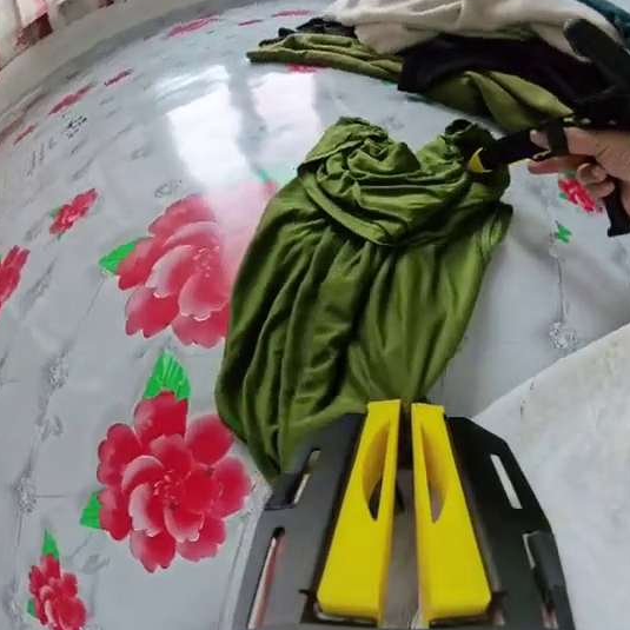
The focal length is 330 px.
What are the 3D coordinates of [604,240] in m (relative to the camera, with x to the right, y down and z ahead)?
(0.396, -0.138, 0.358)

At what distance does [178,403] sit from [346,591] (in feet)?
0.852

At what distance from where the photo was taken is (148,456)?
0.844 feet

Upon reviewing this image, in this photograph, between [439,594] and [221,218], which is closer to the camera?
[439,594]

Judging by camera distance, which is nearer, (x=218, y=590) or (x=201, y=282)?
(x=218, y=590)

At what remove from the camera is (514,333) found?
283 mm

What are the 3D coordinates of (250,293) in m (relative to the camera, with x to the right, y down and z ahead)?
(-0.060, -0.021, 0.313)

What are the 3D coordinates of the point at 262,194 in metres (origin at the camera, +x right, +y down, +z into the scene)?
(-0.068, -0.145, 0.404)

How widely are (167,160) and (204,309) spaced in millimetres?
310

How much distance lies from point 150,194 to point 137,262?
12.7 centimetres

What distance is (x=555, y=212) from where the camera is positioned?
385 mm

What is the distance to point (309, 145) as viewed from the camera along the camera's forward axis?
459mm

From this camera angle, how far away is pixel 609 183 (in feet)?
0.717

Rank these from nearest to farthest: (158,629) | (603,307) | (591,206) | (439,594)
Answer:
(439,594)
(158,629)
(603,307)
(591,206)

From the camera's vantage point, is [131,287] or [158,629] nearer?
[158,629]

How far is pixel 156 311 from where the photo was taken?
330mm

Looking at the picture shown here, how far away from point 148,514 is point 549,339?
1.332 ft

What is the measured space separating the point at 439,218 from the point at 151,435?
13.58 inches

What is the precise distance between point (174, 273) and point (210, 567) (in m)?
0.278

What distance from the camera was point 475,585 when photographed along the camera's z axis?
4.5cm

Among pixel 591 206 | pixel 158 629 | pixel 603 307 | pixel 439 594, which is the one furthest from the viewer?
pixel 591 206

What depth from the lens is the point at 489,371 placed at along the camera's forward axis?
26.3cm

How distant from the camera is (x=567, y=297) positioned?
30.5cm
